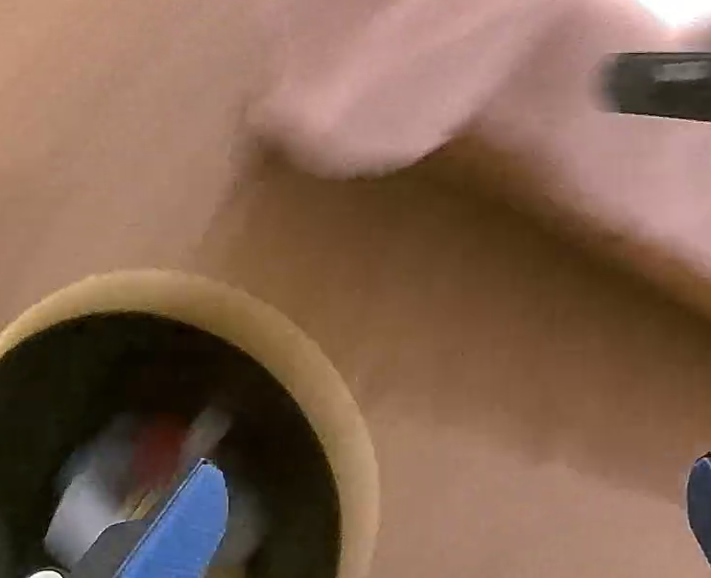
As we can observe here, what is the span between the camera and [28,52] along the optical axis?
0.745 metres

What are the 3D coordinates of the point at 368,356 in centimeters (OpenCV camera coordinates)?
(1.4, 7.4, 64.7)

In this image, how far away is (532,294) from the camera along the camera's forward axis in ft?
2.365

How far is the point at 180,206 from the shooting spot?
2.266 ft

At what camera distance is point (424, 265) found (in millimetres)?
710

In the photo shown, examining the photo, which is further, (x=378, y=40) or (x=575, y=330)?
(x=575, y=330)

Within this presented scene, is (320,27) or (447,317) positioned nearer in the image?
(320,27)

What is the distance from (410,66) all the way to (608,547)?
0.559 metres

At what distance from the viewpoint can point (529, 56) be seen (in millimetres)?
379

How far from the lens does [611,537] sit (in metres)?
0.599

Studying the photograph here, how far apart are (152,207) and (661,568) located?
0.759 m

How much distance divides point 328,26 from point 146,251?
0.366 metres

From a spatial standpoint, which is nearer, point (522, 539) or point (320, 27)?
point (320, 27)

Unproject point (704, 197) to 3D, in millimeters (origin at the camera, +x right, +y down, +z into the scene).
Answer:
(275, -77, 408)

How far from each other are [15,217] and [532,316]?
65.6 centimetres

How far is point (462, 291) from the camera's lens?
705mm

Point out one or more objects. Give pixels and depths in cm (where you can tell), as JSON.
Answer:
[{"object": "pink cloth", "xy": [430, 39], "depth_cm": 38.9}, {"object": "round bin", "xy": [351, 443]}, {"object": "brown wooden table", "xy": [544, 539], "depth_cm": 58.8}]

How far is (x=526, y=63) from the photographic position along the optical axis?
1.264 ft
